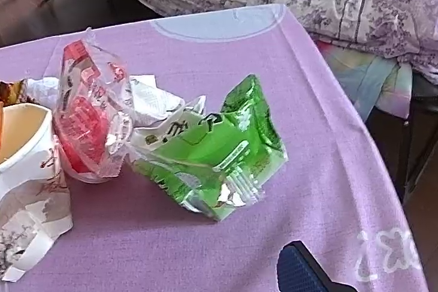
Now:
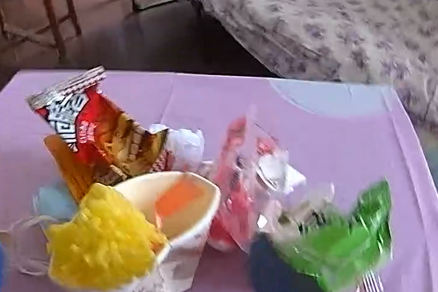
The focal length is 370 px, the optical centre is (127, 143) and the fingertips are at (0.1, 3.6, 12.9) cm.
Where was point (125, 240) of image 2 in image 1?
out of view
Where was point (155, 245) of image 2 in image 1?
out of view
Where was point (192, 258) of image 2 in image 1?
[59, 195]
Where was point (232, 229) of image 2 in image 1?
[83, 154]
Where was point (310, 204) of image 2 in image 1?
[173, 116]
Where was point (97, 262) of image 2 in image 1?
out of view
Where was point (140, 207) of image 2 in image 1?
out of view
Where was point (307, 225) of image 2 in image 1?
[169, 136]
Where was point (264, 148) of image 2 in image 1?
[120, 73]
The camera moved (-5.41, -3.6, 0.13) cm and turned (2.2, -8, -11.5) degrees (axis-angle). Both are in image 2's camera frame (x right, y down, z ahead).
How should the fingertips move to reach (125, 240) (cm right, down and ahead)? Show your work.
In image 1: out of view, so can't triangulate
Depth: about 13.8 cm
Right of the camera = (x - centre x) * depth / focal length = (125 - 127) * 13.8 / 370 = -0.1 cm
Down from the camera = (y - centre y) * depth / focal length = (240 - 143) * 13.8 / 370 = 3.6 cm
From the fingertips = (right, down, depth) - fingertips = (-0.1, 3.6, 13.8) - (0.1, 3.6, 12.9) = (-0.2, 0.0, 0.9) cm
Between the fingers? maybe
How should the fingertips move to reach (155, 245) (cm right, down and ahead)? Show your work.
In image 1: out of view, so can't triangulate
Depth: about 14.4 cm
Right of the camera = (x - centre x) * depth / focal length = (155 - 127) * 14.4 / 370 = 1.1 cm
Down from the camera = (y - centre y) * depth / focal length = (245 - 143) * 14.4 / 370 = 4.0 cm
From the fingertips = (right, down, depth) - fingertips = (1.1, 4.0, 14.4) - (0.1, 3.6, 12.9) = (1.0, 0.4, 1.5) cm
Between the fingers? maybe
